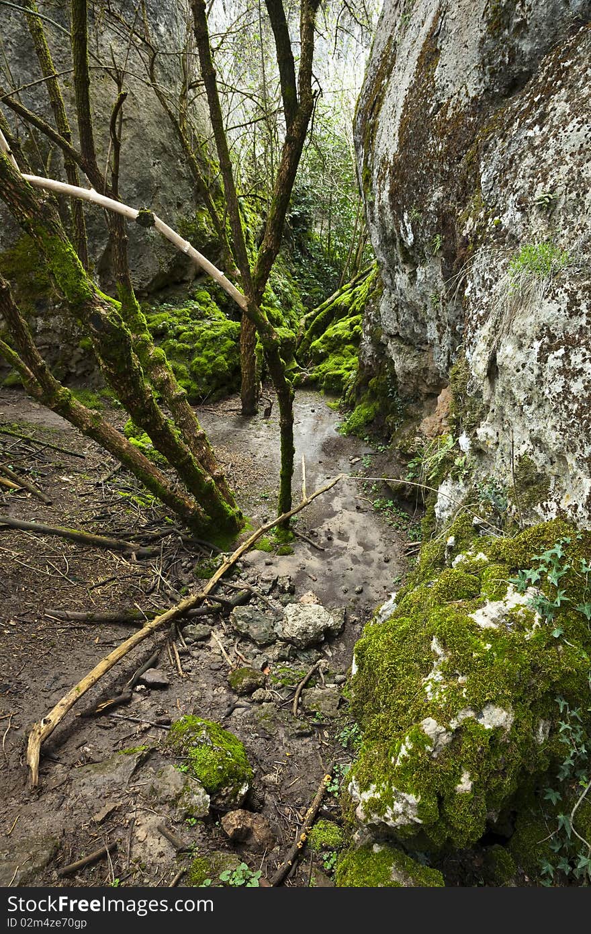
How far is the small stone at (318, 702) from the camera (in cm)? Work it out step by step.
Edges: (300, 703), (340, 703)
Physical size ≈ 35.8 cm
Size in pixels = 340 - 300 = 40 px
Focal length ≈ 430 px
Depth = focal length * physical size / size in pixels = 430 * 35.8 / 40 = 384.8 cm
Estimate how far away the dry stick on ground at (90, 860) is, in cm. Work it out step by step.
Edges: (56, 877), (117, 846)
Physical size ≈ 37.4 cm
Size in pixels = sqrt((117 - 56)^2 + (877 - 846)^2) = 68 px
Depth = focal length * physical size / size in pixels = 430 * 37.4 / 68 = 236.5 cm
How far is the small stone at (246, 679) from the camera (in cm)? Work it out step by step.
Edges: (227, 680), (265, 680)
Physical size ≈ 35.7 cm
Size in pixels = 265 - 227 = 38 px
Depth = focal length * physical size / size in pixels = 430 * 35.7 / 38 = 404.0 cm
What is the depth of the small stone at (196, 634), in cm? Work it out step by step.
Edges: (182, 634), (211, 631)
Physical size ≈ 31.3 cm
Size in pixels = sqrt((211 - 182)^2 + (634 - 631)^2) = 29 px
Depth = focal length * physical size / size in pixels = 430 * 31.3 / 29 = 464.1 cm
